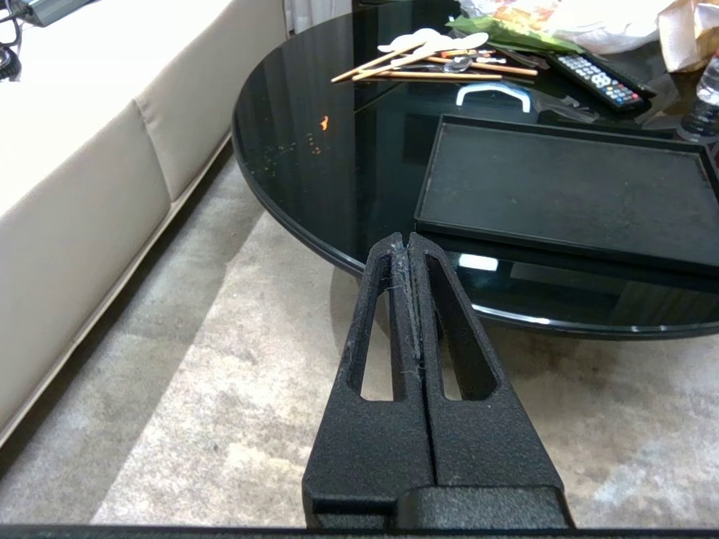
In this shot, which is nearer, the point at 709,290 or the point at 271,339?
the point at 709,290

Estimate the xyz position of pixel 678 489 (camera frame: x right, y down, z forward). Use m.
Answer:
(0.518, 0.358, 0.792)

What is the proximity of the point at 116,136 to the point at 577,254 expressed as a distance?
2.608ft

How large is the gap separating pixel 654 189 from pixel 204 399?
809 millimetres

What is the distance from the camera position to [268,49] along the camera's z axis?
1504 millimetres

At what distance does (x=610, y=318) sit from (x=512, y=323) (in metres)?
0.095

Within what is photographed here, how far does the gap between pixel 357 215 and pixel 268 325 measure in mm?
522

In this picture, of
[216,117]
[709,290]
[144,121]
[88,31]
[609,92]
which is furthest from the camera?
[216,117]

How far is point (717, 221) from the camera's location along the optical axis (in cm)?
57.4

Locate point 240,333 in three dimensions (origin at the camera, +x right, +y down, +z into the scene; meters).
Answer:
(-0.246, 0.135, 1.042)

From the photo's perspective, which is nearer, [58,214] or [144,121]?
[58,214]

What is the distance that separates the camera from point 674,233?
561 millimetres

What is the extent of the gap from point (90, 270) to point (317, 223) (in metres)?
0.519

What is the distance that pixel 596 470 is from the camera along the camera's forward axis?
2.675 ft

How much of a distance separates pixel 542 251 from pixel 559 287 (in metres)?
0.055

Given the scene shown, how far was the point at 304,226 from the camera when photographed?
58.7cm

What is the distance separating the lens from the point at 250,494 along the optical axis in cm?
81.0

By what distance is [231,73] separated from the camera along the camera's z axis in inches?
50.64

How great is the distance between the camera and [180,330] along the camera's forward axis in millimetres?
1054

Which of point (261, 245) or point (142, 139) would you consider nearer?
point (142, 139)

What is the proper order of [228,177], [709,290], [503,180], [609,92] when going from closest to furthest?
[709,290] < [503,180] < [609,92] < [228,177]

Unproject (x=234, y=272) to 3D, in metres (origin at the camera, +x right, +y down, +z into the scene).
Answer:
(-0.289, 0.010, 1.166)

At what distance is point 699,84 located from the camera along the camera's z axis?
79.9cm
